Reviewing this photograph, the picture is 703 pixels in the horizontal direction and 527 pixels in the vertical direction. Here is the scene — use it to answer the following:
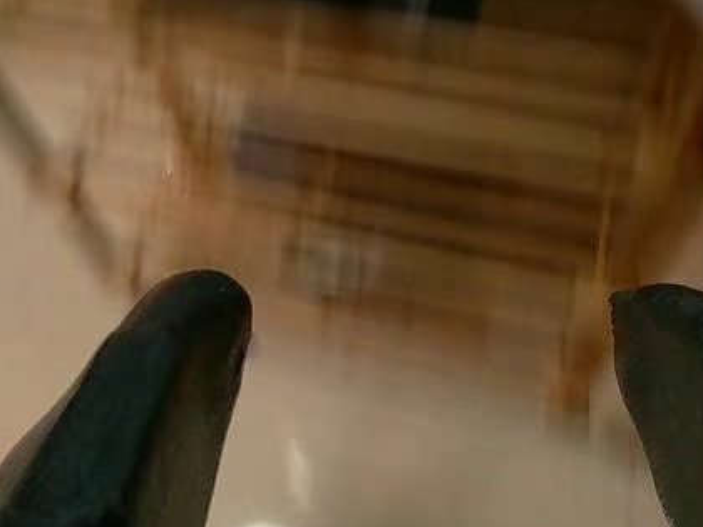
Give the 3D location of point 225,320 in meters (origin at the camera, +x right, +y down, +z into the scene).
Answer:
(-0.016, 0.007, 0.088)

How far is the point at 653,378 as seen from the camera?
0.286ft

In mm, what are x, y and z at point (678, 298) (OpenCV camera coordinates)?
(42, 5, 86)

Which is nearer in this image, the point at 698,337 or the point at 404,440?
the point at 698,337

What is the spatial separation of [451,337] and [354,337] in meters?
0.130

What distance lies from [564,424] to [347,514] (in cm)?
28.9

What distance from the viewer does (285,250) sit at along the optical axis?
0.936 metres

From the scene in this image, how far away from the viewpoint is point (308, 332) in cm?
93.1

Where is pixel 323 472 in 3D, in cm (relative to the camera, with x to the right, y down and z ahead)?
(-3.4, 26.0, 85.2)

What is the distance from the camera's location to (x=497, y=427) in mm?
846

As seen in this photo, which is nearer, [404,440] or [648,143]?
[648,143]

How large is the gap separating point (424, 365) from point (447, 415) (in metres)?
0.071

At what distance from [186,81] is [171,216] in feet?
0.823

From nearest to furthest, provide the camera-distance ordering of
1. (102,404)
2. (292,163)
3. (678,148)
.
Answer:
1. (102,404)
2. (678,148)
3. (292,163)

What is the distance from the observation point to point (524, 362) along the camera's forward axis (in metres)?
0.864

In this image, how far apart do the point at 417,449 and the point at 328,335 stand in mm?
191

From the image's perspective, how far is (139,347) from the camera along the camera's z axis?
72 millimetres

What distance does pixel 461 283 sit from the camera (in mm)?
911

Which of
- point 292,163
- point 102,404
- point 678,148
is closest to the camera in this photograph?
point 102,404

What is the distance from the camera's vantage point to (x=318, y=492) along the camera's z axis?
843 millimetres

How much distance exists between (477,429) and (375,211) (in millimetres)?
301

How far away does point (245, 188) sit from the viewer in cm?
87.9

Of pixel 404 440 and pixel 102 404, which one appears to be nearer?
pixel 102 404
